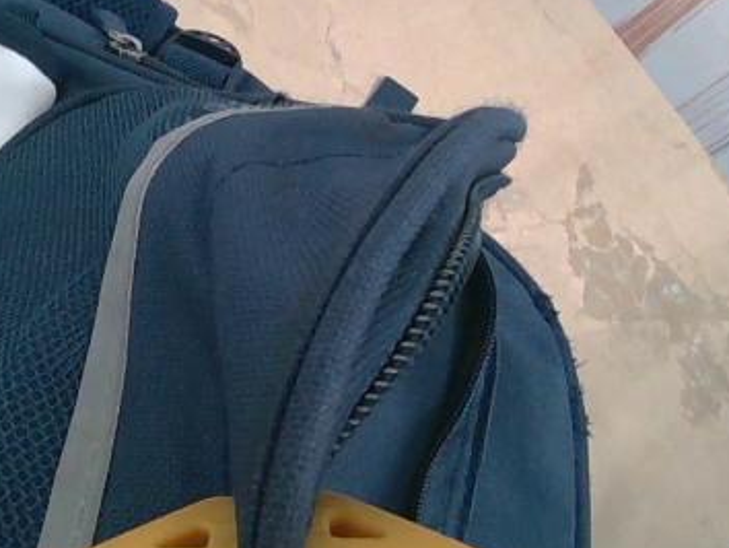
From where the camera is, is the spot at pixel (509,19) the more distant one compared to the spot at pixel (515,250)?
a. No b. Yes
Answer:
b
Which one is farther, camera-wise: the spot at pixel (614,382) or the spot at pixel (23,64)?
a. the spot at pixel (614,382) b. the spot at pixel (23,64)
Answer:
a
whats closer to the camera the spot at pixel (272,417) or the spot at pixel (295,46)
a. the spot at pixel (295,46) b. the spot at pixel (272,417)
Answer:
b
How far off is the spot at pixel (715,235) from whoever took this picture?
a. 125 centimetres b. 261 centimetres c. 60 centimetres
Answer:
c
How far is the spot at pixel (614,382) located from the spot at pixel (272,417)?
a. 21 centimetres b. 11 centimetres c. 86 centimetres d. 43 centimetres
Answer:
d
